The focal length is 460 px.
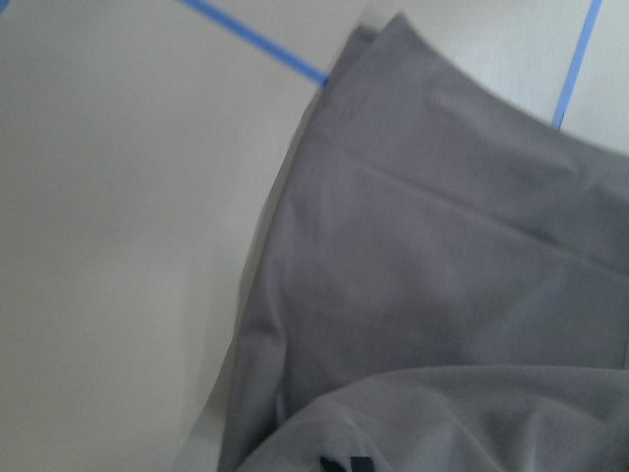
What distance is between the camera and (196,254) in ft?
0.99

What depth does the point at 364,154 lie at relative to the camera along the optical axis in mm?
341

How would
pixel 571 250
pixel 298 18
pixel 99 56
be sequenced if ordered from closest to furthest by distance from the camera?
pixel 99 56
pixel 298 18
pixel 571 250

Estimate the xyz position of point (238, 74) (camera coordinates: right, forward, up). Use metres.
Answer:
(-0.055, 0.325, 0.117)

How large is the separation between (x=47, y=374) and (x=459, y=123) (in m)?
0.34

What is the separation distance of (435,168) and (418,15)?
0.422ft

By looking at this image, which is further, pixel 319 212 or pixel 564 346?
pixel 564 346

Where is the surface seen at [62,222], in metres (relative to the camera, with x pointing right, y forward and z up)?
(-0.156, 0.283, 0.010)

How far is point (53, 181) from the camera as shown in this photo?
0.28 meters

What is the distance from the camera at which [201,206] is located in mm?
306

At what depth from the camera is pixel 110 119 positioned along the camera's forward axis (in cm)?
29.9

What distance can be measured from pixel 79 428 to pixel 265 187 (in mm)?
188

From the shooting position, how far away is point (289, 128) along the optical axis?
0.33 m

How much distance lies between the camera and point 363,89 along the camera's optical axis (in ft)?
1.14

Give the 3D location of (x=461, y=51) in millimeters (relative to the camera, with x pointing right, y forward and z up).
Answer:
(121, 378, 155)

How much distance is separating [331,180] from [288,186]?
0.03 m

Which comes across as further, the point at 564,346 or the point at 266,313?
the point at 564,346

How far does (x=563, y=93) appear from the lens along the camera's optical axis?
0.40m

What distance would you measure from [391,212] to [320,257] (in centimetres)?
6.5

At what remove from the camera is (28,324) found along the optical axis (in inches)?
10.65

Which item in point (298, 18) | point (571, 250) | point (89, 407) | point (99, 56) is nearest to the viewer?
point (89, 407)

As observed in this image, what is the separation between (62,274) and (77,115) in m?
0.10

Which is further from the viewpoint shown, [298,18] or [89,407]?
[298,18]
